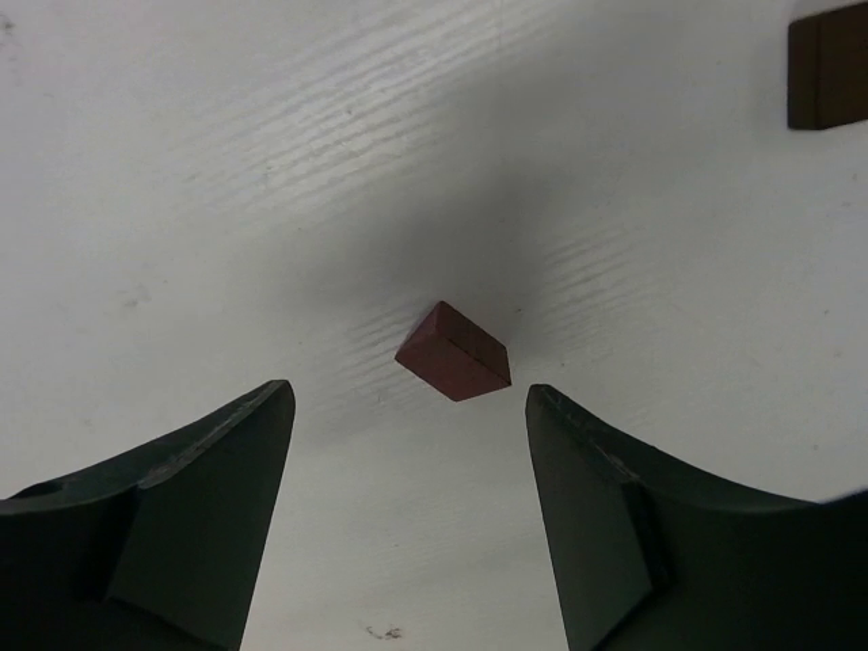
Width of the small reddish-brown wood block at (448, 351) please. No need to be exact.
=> 0.03 metres
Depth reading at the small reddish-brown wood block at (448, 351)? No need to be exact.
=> 0.17 metres
